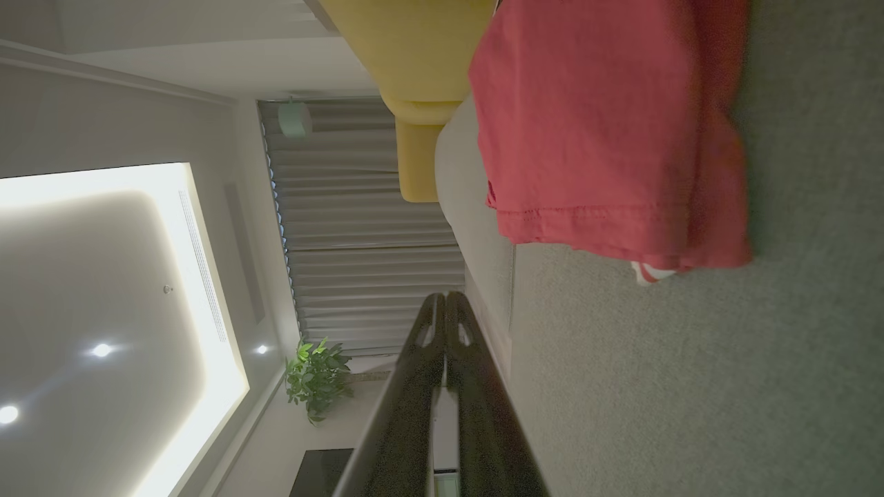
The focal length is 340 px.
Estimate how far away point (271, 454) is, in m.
2.972
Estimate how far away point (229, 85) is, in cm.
254.8
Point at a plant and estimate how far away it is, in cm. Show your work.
Position in the image: (318, 370)
Edges: (288, 399), (342, 355)
Size in the image = √((342 - 288)² + (399 - 355)²) = 70 px
Physical size ≈ 72.2 cm
Depth = focal length × physical size / size in the image = 340 × 72.2 / 70 = 350.7 cm
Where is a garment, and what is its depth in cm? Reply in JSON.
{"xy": [606, 76], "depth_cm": 13.0}
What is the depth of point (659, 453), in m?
0.164
